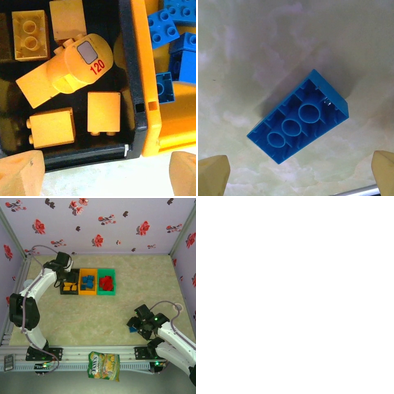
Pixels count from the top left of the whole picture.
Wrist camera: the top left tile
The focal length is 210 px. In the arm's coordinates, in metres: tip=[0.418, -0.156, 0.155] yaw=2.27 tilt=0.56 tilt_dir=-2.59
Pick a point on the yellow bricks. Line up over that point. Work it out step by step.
Yellow bricks: pixel (103, 111)
Spot straight below the gripper: (97, 120)
Offset right in the picture ≈ 0.006 m
Offset up in the picture ≈ 0.008 m
Picture right, in the arm's axes = (cos(yaw), sin(yaw)) = (cos(2.27), sin(2.27)) = (-0.644, 0.765)
Picture up, in the arm's axes = (-sin(yaw), cos(yaw)) = (-0.765, -0.644)
Move = offset right · picture right + offset up · picture up = 0.006 · (-0.644, 0.765) + 0.008 · (-0.765, -0.644) = (-0.010, -0.001) m
Goal = tip + move = (0.418, -0.156) + (-0.010, -0.001) = (0.408, -0.157) m
Length of the move = √((-0.010)² + (-0.001)²) = 0.010 m
Lined up before moving (within 0.02 m)? 0.010 < 0.02, so yes
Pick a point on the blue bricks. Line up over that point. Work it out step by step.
Blue bricks: pixel (182, 9)
Spot straight below the gripper: (97, 120)
Offset right in the picture ≈ 0.091 m
Offset up in the picture ≈ 0.117 m
Picture right, in the arm's axes = (cos(yaw), sin(yaw)) = (cos(2.27), sin(2.27)) = (-0.644, 0.765)
Picture up, in the arm's axes = (-sin(yaw), cos(yaw)) = (-0.765, -0.644)
Move = offset right · picture right + offset up · picture up = 0.091 · (-0.644, 0.765) + 0.117 · (-0.765, -0.644) = (-0.148, -0.006) m
Goal = tip + move = (0.418, -0.156) + (-0.148, -0.006) = (0.270, -0.162) m
Length of the move = √((-0.148)² + (-0.006)²) = 0.148 m
Lined up before moving (within 0.02 m)? 0.148 ≥ 0.02, so no
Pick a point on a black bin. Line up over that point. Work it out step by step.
Black bin: pixel (129, 37)
Spot straight below the gripper: (97, 120)
Offset right in the picture ≈ 0.022 m
Offset up in the picture ≈ 0.069 m
Picture right, in the arm's axes = (cos(yaw), sin(yaw)) = (cos(2.27), sin(2.27)) = (-0.644, 0.765)
Picture up, in the arm's axes = (-sin(yaw), cos(yaw)) = (-0.765, -0.644)
Move = offset right · picture right + offset up · picture up = 0.022 · (-0.644, 0.765) + 0.069 · (-0.765, -0.644) = (-0.067, -0.028) m
Goal = tip + move = (0.418, -0.156) + (-0.067, -0.028) = (0.351, -0.184) m
Length of the move = √((-0.067)² + (-0.028)²) = 0.073 m
Lined up before moving (within 0.02 m)? 0.073 ≥ 0.02, so no
